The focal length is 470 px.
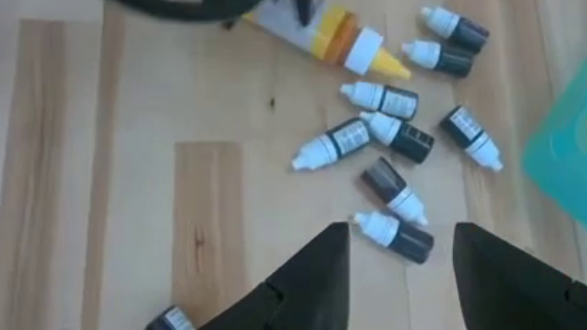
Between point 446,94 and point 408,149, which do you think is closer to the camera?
point 408,149

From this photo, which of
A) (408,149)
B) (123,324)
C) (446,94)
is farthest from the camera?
(446,94)

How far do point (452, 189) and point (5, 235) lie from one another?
0.830 feet

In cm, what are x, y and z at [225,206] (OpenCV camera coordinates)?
(-3.8, 2.4, 27.7)

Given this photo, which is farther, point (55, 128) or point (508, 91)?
point (508, 91)

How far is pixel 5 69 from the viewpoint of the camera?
0.285m

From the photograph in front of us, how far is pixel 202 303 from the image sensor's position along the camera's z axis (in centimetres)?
26.5

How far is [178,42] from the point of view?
0.976 ft

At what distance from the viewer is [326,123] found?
29.4 centimetres

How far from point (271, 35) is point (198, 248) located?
0.458 ft

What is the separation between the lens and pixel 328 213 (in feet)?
0.923

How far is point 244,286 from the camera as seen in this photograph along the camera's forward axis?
0.268 meters

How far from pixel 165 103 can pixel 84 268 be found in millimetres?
101

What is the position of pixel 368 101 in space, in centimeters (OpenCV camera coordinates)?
(4.6, -3.9, 28.4)

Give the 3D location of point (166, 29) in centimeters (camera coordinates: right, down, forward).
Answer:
(-7.7, -8.3, 29.9)

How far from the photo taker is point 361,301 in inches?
10.67

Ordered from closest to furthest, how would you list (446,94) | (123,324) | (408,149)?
(123,324), (408,149), (446,94)

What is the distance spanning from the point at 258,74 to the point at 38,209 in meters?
0.143

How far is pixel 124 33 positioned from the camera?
29.6 cm

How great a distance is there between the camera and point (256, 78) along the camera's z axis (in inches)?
11.68

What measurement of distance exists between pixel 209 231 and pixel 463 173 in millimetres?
162

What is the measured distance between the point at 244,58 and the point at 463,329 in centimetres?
21.4
